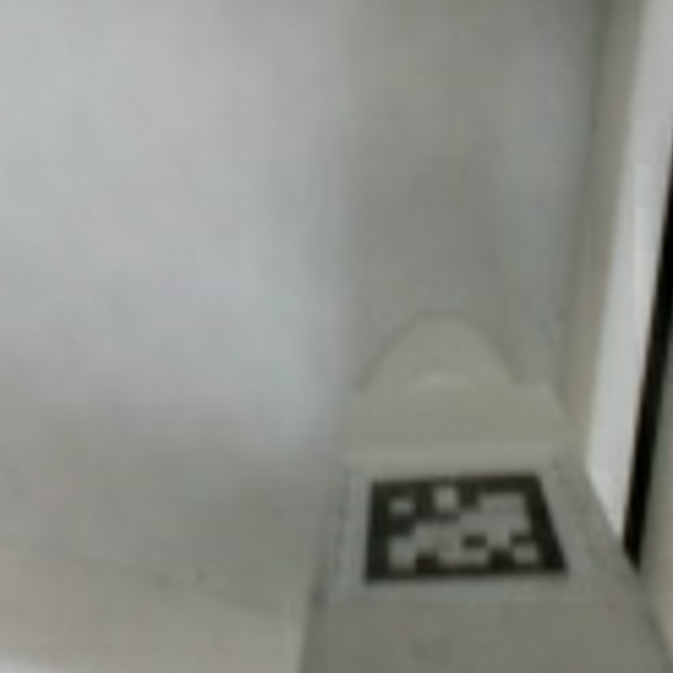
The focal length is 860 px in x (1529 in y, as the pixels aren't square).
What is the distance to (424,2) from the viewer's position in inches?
5.46

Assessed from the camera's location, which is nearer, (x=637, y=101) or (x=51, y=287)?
(x=637, y=101)

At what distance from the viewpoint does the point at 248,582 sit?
0.15 meters

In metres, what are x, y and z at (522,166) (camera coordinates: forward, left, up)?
(0.139, -0.030, 0.016)

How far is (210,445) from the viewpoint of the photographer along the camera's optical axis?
15.1cm

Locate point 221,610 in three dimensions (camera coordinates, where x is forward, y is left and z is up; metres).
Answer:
(0.152, 0.020, -0.027)

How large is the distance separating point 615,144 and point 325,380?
0.175 ft

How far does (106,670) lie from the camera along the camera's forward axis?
0.439 feet

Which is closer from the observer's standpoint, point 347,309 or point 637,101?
point 637,101

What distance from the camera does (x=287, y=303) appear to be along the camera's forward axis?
0.482 ft

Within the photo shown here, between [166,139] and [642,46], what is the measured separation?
0.08 meters

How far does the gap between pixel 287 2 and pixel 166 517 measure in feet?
0.18

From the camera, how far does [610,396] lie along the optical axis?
0.12 metres

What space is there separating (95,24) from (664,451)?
9.9cm

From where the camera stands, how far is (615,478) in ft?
0.39

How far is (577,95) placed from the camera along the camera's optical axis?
13.7 centimetres

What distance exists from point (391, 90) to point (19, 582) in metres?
0.08

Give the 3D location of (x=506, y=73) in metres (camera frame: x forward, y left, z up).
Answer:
(0.138, -0.027, 0.024)

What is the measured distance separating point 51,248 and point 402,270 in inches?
2.30

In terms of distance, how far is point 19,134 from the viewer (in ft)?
0.49
